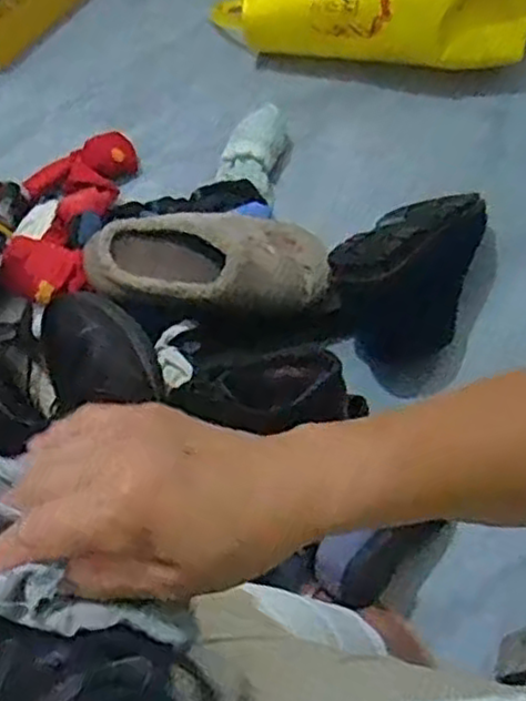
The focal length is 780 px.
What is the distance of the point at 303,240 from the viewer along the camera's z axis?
886 millimetres

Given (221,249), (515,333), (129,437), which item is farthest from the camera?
(515,333)

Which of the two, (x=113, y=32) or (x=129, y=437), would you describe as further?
(x=113, y=32)

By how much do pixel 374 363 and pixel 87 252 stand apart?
34.5 centimetres

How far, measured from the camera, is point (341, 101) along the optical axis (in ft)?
3.69

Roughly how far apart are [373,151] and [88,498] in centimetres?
91.4

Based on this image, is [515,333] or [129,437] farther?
[515,333]

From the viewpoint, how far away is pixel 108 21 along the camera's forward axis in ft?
3.83

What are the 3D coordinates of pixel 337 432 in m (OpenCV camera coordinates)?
(0.031, 0.034, 0.342)

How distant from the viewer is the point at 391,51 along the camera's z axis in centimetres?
104.8

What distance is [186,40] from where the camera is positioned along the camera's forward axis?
3.911 ft

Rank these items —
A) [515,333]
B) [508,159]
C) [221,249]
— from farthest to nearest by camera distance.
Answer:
[508,159] → [515,333] → [221,249]

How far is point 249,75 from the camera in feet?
3.78

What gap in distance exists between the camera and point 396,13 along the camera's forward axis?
3.243 feet

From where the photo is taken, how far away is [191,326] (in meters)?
0.83

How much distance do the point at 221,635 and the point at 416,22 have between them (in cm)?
84.5

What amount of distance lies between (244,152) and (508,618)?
1.975 feet

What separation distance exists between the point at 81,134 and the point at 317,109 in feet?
1.15

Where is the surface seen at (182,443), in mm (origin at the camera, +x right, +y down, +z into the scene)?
(-33, 37, 314)

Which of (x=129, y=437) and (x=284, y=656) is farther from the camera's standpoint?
(x=284, y=656)

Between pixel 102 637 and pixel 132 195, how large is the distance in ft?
2.51

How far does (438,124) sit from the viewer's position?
1.11 metres

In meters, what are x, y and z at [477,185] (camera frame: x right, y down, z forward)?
(0.304, -0.237, 1.139)
